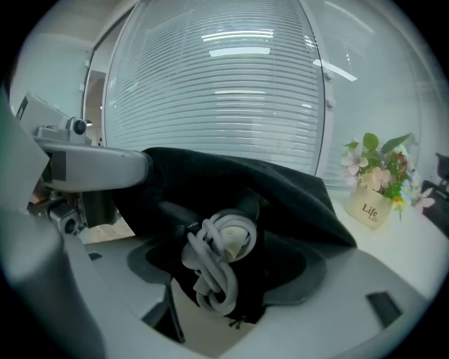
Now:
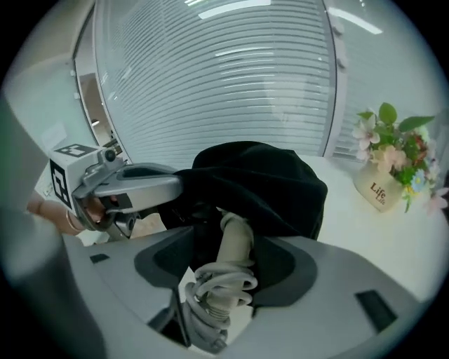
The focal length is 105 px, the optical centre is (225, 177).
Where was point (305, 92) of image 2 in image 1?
[296, 129]
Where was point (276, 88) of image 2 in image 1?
[272, 124]
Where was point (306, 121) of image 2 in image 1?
[296, 155]
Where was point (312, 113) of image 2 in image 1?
[302, 148]
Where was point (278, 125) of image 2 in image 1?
[271, 158]
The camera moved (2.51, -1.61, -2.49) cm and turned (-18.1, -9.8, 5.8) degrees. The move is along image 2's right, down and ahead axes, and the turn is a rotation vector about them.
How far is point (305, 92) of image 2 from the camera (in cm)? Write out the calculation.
Same point in image 1: (296, 129)
Lens distortion: too large to triangulate
Depth ≈ 19.9 cm
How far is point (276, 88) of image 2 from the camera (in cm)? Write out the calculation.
Same point in image 1: (272, 124)
Lens distortion: too large to triangulate
Depth ≈ 22.2 cm
